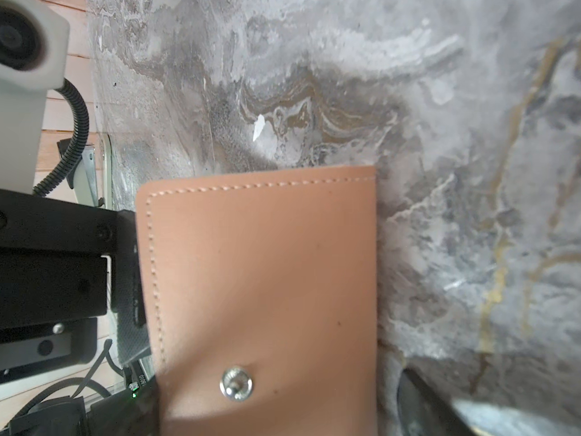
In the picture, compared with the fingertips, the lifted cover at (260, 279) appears higher.
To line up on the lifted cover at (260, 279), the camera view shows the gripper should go up.
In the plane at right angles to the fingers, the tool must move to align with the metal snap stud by 1.2 centimetres left and 1.3 centimetres up.
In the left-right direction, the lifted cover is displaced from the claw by 0.5 centimetres left.
